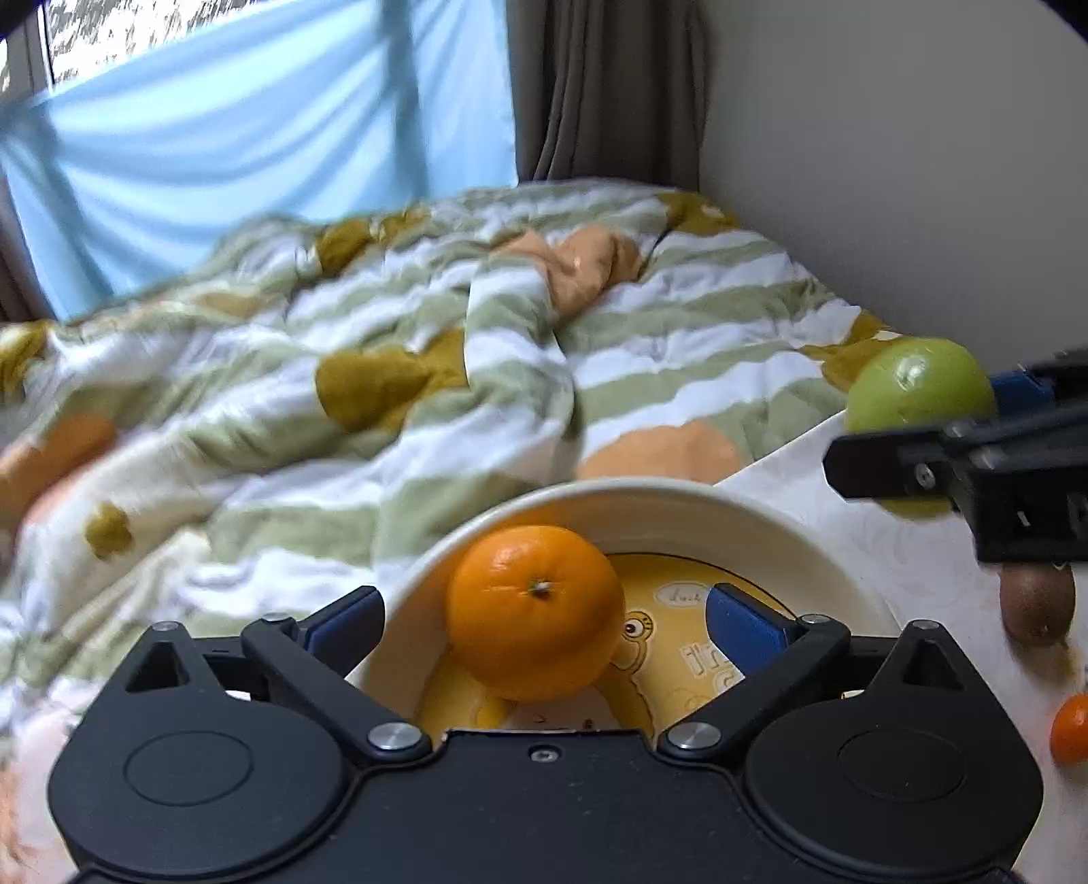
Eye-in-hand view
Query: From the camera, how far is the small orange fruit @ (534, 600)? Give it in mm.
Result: 143 millimeters
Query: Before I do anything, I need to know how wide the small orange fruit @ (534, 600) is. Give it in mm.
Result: 56 millimeters
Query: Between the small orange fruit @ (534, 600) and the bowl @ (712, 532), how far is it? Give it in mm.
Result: 84 millimeters
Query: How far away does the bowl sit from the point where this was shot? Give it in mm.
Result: 190 millimeters
